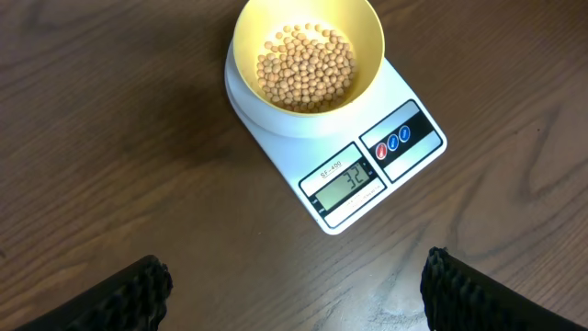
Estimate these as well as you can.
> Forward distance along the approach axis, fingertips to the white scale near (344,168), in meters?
0.182 meters forward.
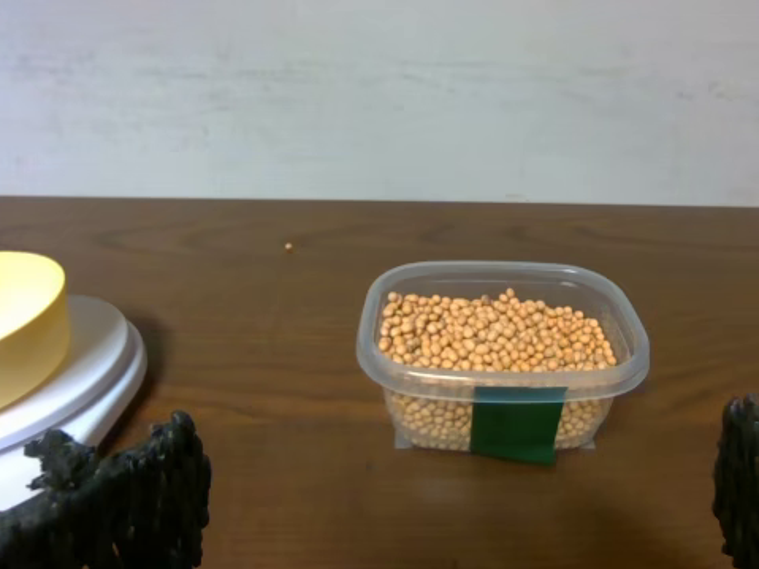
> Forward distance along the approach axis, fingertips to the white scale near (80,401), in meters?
0.154 meters forward.
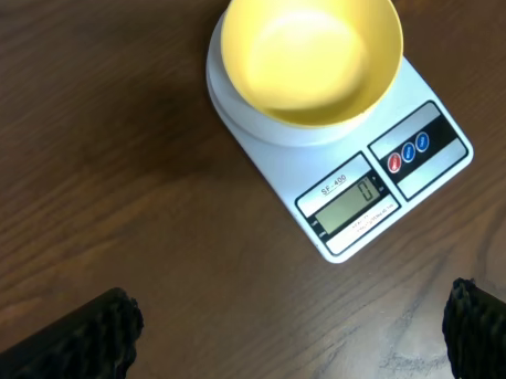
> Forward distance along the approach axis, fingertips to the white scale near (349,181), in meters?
0.183 meters forward.
